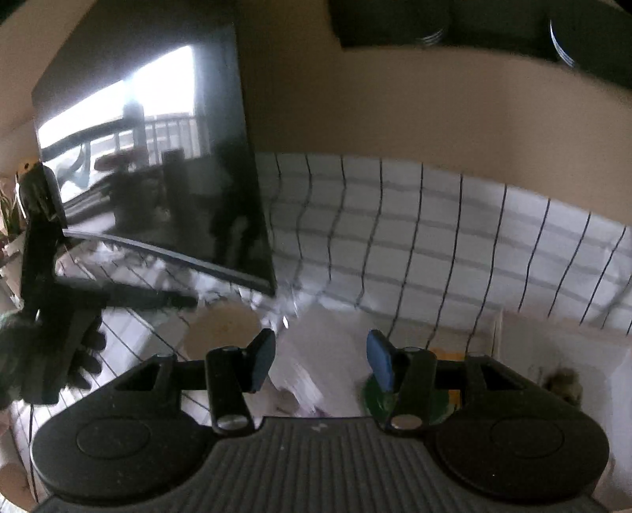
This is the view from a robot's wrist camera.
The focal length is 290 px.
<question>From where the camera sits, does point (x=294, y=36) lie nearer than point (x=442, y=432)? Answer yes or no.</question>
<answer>No</answer>
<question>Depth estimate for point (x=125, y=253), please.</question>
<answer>About 495 mm</answer>
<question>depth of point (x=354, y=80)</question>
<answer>About 257 mm</answer>
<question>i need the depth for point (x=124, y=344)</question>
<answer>About 309 mm</answer>
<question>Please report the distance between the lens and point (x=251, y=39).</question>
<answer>About 263 mm</answer>
